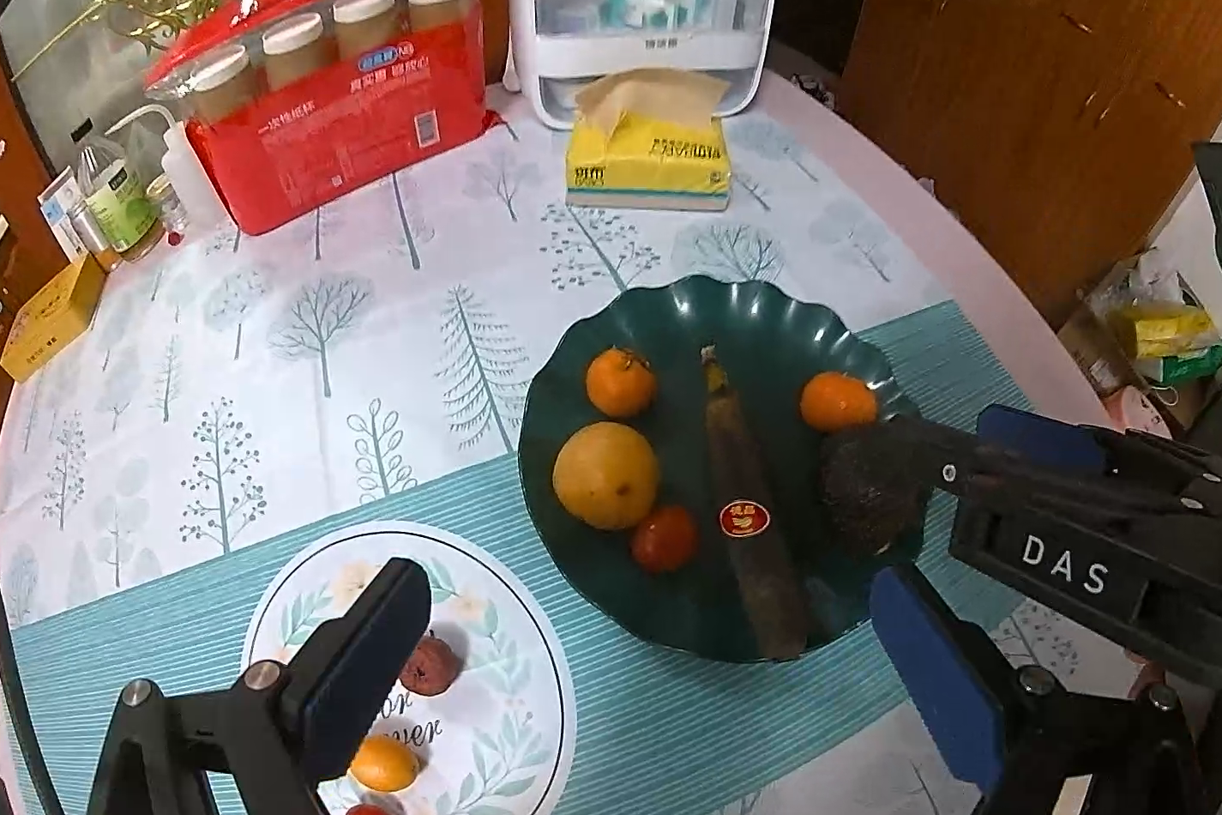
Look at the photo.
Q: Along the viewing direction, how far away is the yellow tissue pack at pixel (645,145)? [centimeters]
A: That's 38.1 cm.
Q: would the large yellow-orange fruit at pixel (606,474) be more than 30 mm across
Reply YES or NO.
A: YES
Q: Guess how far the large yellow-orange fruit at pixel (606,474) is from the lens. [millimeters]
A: 245 mm or so.
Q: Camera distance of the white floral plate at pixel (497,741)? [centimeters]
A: Depth: 22.1 cm.
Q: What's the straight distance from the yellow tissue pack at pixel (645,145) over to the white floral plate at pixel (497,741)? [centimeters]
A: That's roughly 41.6 cm.
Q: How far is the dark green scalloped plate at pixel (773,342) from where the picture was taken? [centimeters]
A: About 34.2 cm from the camera.
